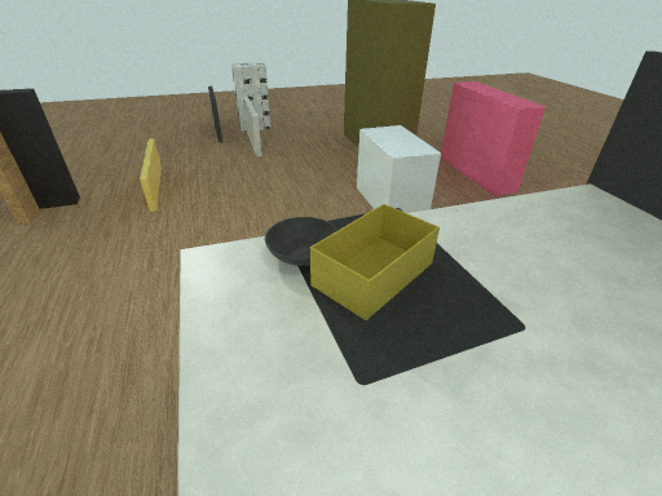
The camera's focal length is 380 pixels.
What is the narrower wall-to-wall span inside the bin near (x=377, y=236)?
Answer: about 12 centimetres
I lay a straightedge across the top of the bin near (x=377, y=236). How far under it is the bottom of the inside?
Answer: about 8 centimetres
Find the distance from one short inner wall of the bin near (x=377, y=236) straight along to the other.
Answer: about 21 centimetres
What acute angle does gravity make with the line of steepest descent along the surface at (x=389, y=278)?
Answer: about 0°
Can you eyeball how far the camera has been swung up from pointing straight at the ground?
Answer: about 54°
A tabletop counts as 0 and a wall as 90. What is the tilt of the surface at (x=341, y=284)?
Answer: about 90°
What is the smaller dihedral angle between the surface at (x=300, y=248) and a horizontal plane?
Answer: about 1°
